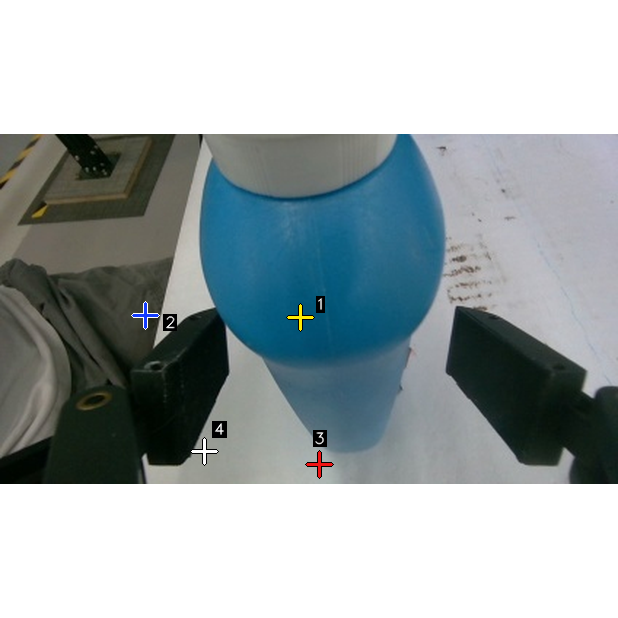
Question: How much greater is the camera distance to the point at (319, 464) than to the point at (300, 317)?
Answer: approx. 124 millimetres

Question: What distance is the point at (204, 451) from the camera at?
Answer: approx. 198 millimetres

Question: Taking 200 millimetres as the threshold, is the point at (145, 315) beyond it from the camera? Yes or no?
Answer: yes

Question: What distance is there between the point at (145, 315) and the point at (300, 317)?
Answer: approx. 375 millimetres

